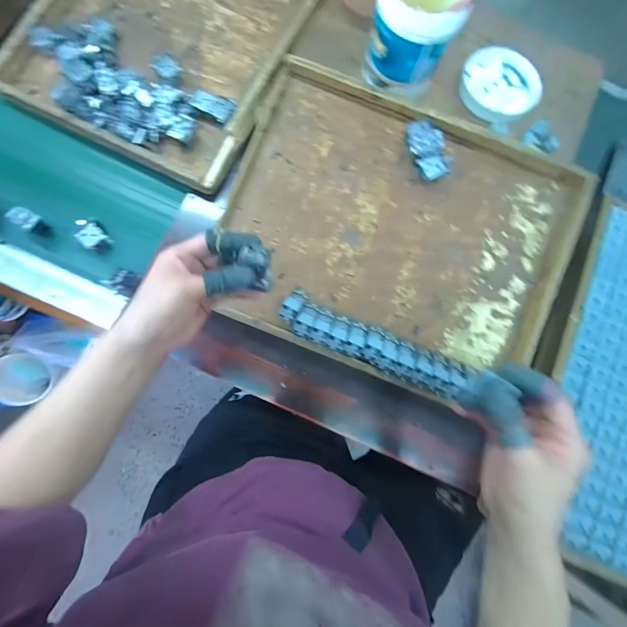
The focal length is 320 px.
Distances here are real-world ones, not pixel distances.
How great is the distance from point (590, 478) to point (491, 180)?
432 millimetres

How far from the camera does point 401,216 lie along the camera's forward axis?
49.6 centimetres

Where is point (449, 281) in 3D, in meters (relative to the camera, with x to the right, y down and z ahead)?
(0.206, -0.049, 0.489)

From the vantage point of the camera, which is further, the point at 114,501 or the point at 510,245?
the point at 114,501

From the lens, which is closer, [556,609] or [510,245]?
[556,609]

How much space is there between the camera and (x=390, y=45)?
44.9 cm

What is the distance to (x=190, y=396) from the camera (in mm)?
1146

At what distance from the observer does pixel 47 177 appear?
0.549 meters

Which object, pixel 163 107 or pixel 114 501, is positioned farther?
pixel 114 501

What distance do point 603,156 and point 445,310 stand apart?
40.2 cm

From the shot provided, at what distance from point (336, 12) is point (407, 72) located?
0.222 meters

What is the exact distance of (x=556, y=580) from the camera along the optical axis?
255 millimetres

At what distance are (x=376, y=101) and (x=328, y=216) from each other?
19.0 centimetres

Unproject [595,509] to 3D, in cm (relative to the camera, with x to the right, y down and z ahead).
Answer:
(36.1, 25.0, 41.2)

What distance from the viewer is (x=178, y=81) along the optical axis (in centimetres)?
52.6

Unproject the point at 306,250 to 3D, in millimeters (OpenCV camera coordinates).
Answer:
(-10, -97, 494)

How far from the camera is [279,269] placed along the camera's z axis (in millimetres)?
499

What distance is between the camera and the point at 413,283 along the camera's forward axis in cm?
49.1

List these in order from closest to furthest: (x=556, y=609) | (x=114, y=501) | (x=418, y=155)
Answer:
(x=556, y=609)
(x=418, y=155)
(x=114, y=501)

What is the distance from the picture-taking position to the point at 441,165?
0.474 m

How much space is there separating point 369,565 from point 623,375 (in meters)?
0.421

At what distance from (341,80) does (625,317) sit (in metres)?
0.532

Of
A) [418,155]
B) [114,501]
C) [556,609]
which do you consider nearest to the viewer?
[556,609]
